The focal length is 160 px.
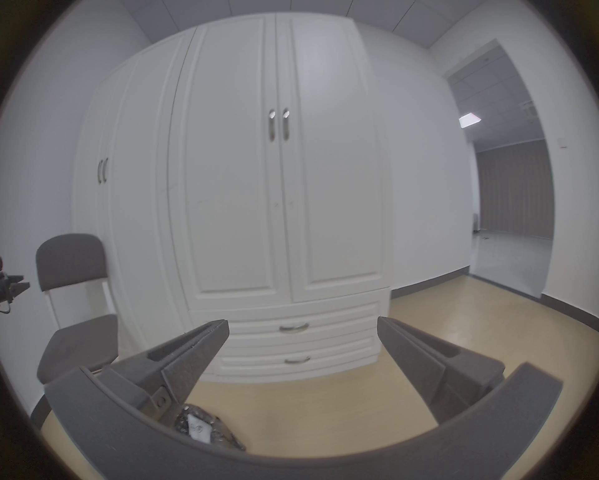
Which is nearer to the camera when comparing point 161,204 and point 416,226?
point 161,204

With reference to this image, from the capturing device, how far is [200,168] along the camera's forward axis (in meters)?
0.446

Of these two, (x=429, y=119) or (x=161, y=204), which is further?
(x=429, y=119)

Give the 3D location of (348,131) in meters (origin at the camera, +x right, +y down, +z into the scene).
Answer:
(0.169, -0.373, 0.478)

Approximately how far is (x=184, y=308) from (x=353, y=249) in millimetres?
667

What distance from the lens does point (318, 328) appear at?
575mm

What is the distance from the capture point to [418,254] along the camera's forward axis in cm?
118.0

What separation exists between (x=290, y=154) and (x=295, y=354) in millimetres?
753

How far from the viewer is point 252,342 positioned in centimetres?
55.6

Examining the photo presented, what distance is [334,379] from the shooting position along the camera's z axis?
0.612m

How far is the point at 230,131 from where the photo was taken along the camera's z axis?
0.438 m

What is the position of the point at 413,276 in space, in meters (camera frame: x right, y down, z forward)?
(0.998, 0.317, 1.220)

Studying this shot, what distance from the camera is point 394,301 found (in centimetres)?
120.9

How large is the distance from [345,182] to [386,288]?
0.436 m

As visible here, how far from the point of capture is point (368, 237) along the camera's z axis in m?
0.545

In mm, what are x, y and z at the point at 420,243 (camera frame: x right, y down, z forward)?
(1004, 27, 1161)

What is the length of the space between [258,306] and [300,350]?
0.270 m

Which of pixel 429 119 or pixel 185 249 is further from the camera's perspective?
pixel 429 119

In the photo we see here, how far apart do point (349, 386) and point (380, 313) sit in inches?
14.79

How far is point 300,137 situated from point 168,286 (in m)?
0.701

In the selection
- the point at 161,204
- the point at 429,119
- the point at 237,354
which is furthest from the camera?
the point at 429,119

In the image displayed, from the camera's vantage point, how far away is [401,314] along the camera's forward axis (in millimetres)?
1015

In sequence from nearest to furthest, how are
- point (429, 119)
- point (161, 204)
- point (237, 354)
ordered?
point (161, 204)
point (237, 354)
point (429, 119)
